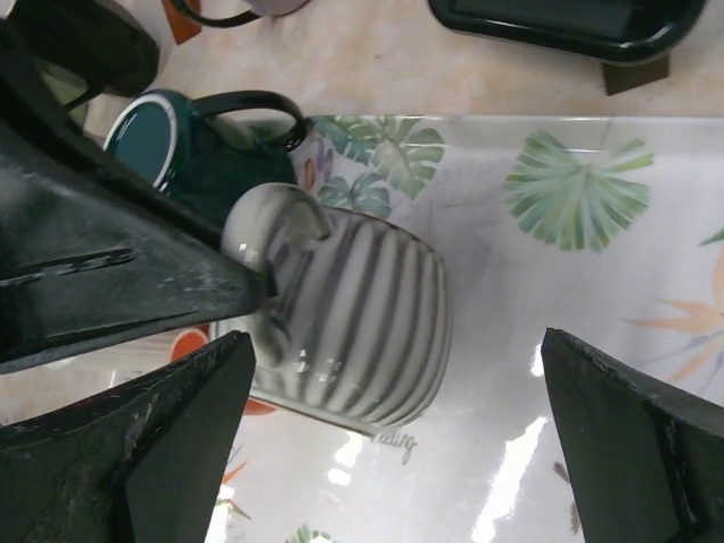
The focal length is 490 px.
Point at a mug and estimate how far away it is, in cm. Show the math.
Position in the image: (351, 330)
Opposite edges: (297, 411), (362, 213)
Size in pixels = √((362 − 297)² + (411 − 213)²) = 208 px
True size ≈ 7.3 cm
Distance from the camera = focal length × true size ÷ size in pixels = 490 × 7.3 ÷ 208 = 17.2 cm
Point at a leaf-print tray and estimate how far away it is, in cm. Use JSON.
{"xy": [671, 236], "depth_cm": 22.5}
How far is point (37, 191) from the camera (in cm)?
12.6
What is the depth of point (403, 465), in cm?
26.2
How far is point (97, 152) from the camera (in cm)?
15.5
